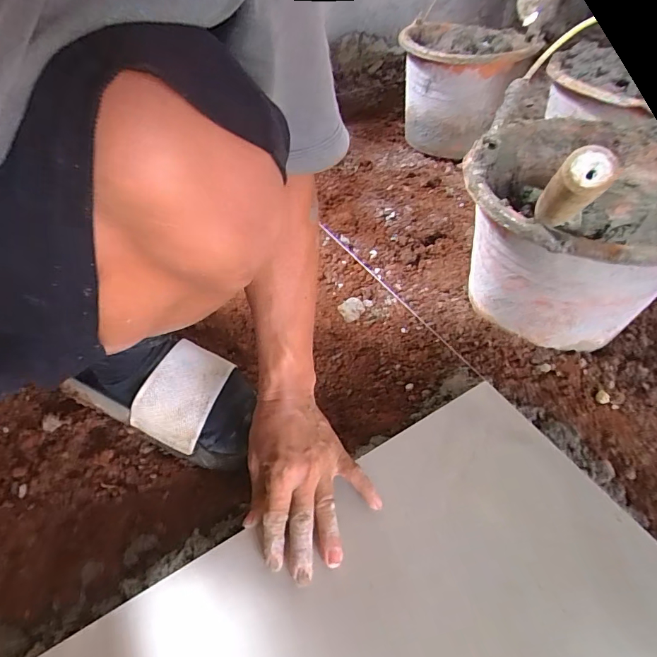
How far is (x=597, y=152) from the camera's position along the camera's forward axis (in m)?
0.29

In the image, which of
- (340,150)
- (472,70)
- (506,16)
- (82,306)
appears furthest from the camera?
(506,16)

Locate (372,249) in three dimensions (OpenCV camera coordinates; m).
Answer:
(0.072, -0.129, 0.694)

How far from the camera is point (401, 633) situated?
32.0 centimetres

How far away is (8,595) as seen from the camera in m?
0.37

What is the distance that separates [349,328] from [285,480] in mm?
264

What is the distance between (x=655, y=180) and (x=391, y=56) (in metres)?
0.88

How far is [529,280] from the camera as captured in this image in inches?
17.88

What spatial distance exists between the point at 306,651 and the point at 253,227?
1.021ft

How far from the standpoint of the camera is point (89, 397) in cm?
48.1

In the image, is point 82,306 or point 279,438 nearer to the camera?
point 82,306

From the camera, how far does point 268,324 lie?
38.6 cm

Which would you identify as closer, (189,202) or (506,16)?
(189,202)

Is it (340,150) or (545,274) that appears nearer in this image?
(340,150)

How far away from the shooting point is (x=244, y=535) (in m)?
0.37

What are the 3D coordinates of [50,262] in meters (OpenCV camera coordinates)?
(-0.127, -0.030, 0.195)

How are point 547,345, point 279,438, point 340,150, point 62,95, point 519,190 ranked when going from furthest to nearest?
point 519,190, point 547,345, point 279,438, point 340,150, point 62,95

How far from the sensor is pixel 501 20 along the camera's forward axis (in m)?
1.30

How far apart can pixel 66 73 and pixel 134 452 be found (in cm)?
39.8

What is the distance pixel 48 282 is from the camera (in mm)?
203

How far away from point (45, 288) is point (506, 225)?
374 mm

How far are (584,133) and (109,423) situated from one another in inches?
26.95

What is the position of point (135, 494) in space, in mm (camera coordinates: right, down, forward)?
(-194, 168, 432)
